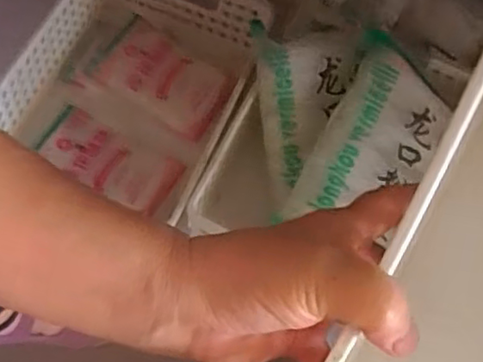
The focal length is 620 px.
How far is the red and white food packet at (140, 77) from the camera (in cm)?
68.3
